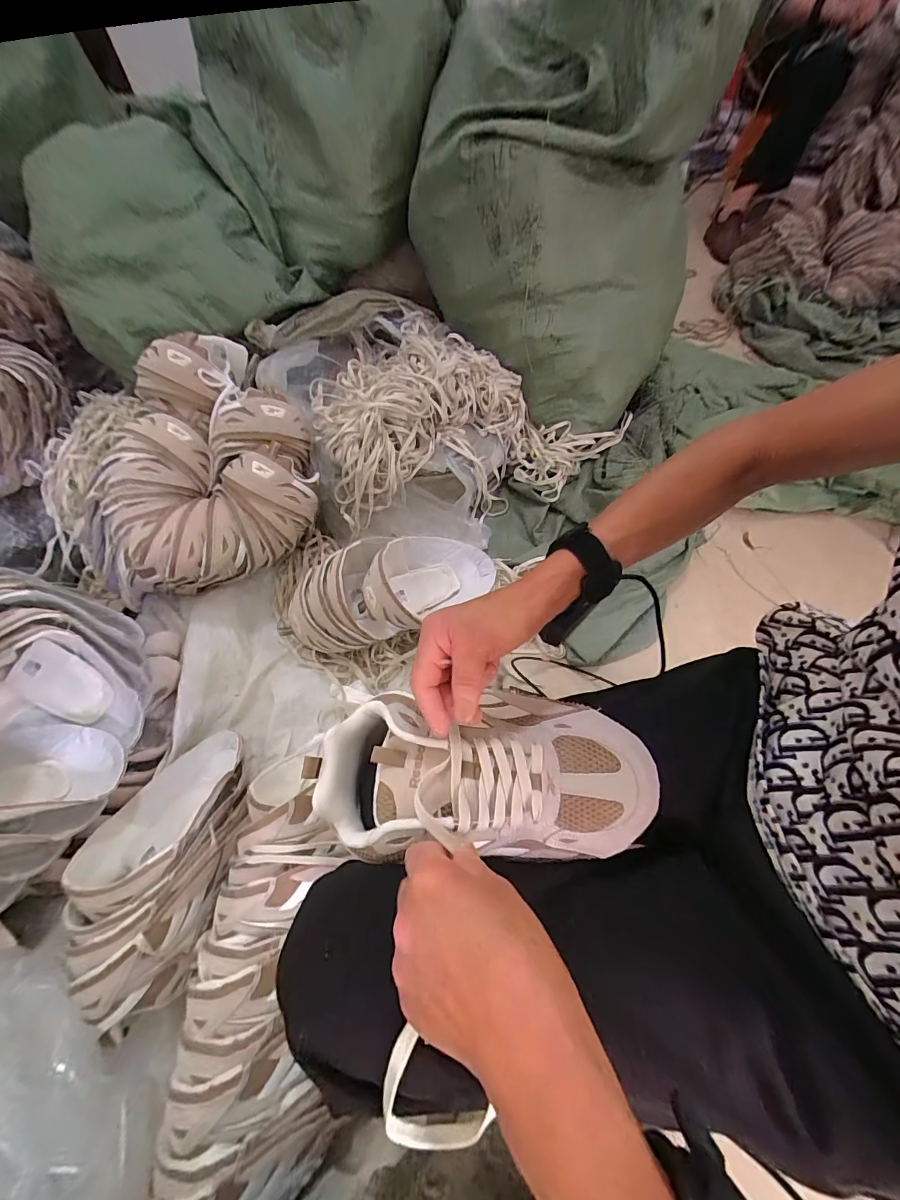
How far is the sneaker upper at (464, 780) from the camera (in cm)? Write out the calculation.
Endpoints: (315, 776), (658, 776)
Real span ≈ 25.6 cm
Span in pixels = 658 − 315 = 343 px
Focal length ≈ 410 px
Depth = focal length × real span / span in pixels = 410 × 25.6 / 343 = 30.6 cm
